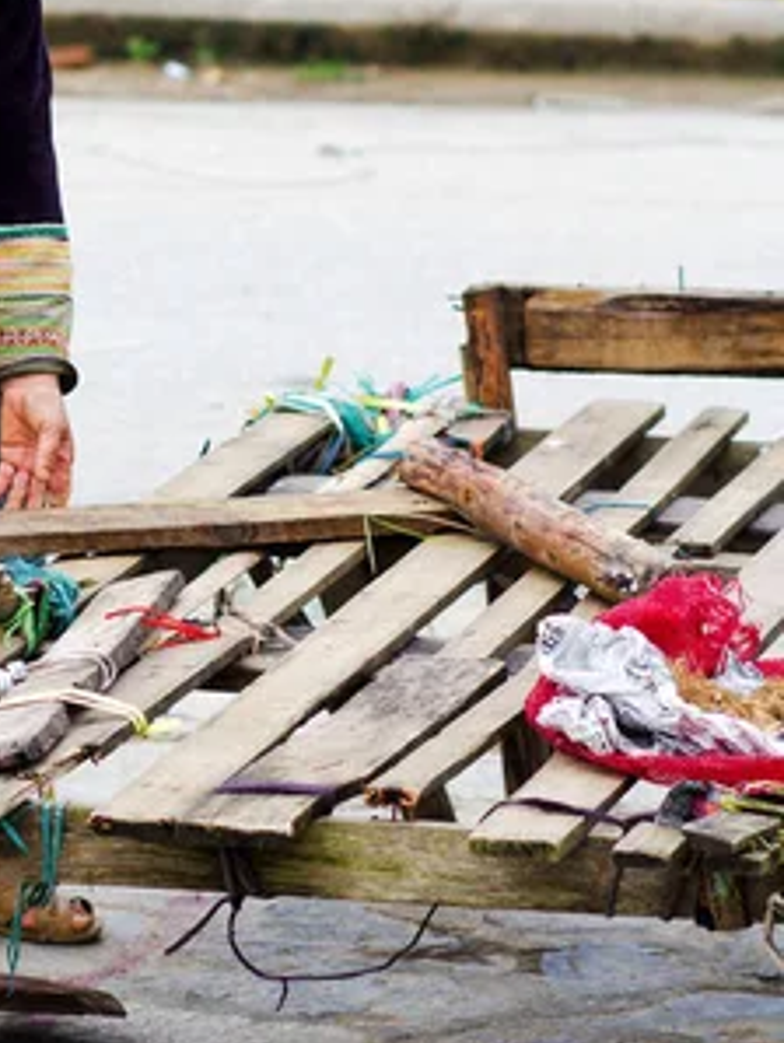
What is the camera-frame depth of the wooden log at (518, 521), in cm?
677.3
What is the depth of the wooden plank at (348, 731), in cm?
576.6
